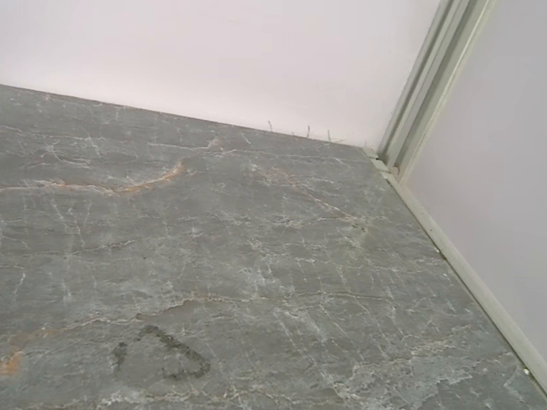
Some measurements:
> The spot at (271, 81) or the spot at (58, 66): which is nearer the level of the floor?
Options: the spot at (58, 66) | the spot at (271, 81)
the spot at (58, 66)
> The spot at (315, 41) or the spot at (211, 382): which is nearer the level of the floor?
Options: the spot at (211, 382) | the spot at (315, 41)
the spot at (211, 382)
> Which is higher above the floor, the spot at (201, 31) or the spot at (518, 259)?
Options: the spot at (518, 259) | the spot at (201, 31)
the spot at (201, 31)
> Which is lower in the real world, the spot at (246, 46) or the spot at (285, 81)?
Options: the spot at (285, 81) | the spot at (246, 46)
the spot at (285, 81)
